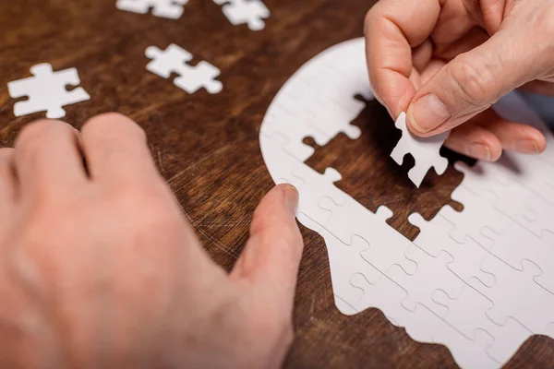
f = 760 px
Question: gripper aperture needed for the loose puzzle piece on table near (47,91) (millimeters)?
Answer: 26 mm.

Question: What is the depth value of the loose puzzle piece on table near (47,91) (millimeters)?
Answer: 272 mm.

